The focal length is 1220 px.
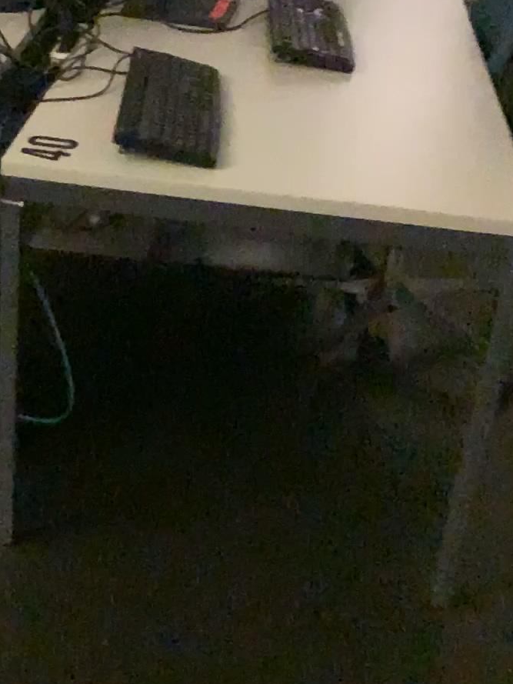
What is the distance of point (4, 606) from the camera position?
6.68 feet

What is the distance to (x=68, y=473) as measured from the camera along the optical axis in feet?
7.83

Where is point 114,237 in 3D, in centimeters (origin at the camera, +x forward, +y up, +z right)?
(308, 27, -36)

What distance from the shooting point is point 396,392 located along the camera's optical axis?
2.77 m

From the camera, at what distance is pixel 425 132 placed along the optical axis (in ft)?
6.88

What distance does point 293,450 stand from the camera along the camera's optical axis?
8.34 ft

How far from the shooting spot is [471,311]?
293 centimetres

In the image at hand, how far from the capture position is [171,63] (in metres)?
2.19

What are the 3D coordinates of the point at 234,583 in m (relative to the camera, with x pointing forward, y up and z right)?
(2.16, -0.42, -0.04)

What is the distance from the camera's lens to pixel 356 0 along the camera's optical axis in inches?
115

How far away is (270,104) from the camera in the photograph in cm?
217

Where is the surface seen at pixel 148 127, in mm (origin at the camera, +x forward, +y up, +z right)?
(1958, 346, -173)
